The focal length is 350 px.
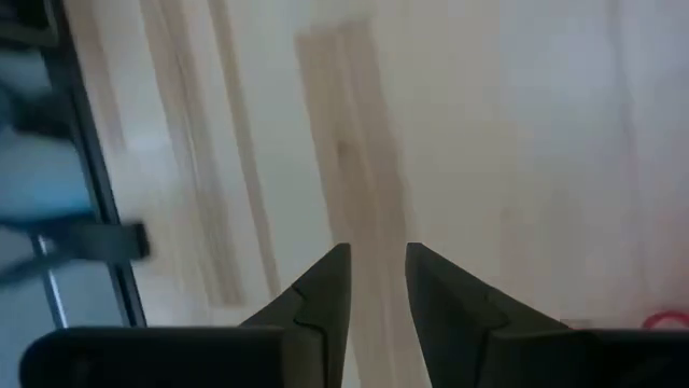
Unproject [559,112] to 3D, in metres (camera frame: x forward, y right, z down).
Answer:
(0.145, 0.089, -0.035)

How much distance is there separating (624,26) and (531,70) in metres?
0.035

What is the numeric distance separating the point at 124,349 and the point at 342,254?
0.064 m

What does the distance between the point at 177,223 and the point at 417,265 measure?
16.8cm

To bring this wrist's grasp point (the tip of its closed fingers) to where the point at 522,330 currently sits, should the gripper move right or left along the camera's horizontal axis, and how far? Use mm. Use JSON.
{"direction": "right", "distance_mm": 19}

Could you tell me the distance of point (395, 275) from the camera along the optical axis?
17.6 cm

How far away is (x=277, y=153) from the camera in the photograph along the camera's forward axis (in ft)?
0.603

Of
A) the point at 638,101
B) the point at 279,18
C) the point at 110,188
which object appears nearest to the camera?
the point at 638,101

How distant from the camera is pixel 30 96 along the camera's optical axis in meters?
0.220

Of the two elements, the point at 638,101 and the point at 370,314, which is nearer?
the point at 638,101

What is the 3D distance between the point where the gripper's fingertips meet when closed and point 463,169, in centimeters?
7.3

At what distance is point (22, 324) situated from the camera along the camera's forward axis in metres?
0.264

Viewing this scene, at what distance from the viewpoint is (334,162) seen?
0.176 meters

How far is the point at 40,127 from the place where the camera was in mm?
224

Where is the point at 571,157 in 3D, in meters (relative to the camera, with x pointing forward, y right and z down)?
(0.146, 0.095, -0.016)

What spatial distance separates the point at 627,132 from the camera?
139 millimetres

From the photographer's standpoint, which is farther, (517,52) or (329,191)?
(329,191)

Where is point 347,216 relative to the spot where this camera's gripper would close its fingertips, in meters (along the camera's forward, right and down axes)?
(0.069, -0.010, -0.009)

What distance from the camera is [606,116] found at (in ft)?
0.460

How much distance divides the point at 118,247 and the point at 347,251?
0.186m

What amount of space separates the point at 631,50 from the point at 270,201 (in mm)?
171

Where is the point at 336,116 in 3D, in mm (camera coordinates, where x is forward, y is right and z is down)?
(172, -4, -39)

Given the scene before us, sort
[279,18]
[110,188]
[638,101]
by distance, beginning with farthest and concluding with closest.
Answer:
[110,188] → [279,18] → [638,101]

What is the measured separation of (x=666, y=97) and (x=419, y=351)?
0.152 metres

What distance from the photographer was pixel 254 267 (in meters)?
0.199

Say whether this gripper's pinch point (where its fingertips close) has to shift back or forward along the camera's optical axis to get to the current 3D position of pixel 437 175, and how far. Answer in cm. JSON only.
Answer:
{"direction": "forward", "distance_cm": 5.3}

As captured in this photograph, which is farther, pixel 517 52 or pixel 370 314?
pixel 370 314
